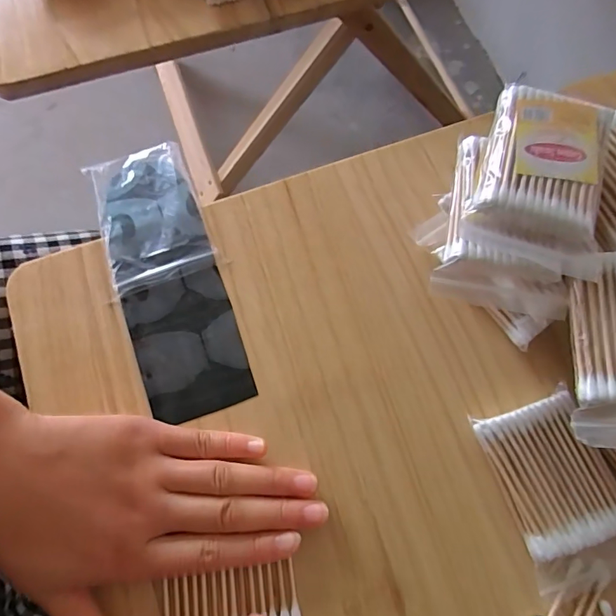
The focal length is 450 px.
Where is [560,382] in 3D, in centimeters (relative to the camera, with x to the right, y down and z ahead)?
(14.1, 4.2, 25.3)

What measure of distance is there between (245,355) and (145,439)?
0.071 meters

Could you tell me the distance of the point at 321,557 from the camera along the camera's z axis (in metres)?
0.234

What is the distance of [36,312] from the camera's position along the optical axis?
0.275 metres

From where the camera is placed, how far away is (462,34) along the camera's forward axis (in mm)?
1005

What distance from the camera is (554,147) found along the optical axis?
21.5cm

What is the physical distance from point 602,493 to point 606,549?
2.8 centimetres

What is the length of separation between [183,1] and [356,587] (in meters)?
0.421

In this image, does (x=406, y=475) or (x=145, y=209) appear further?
(x=145, y=209)

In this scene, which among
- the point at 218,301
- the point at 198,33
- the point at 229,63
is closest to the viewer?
the point at 218,301

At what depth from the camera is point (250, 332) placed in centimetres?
27.1

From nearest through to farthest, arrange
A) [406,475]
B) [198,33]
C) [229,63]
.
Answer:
[406,475] < [198,33] < [229,63]

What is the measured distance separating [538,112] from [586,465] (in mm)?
179

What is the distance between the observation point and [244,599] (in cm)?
22.2

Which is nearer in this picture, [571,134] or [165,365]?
[571,134]

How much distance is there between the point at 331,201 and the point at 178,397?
15.6 cm

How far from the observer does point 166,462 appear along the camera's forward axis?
0.744 ft

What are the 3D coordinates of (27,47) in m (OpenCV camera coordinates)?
(-0.210, -0.195, 0.339)

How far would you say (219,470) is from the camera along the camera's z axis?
0.227m

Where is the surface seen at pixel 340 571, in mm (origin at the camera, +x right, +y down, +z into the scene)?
(17, 136, 231)

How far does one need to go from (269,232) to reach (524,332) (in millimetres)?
163

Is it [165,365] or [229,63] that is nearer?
[165,365]

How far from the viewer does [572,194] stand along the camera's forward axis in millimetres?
211
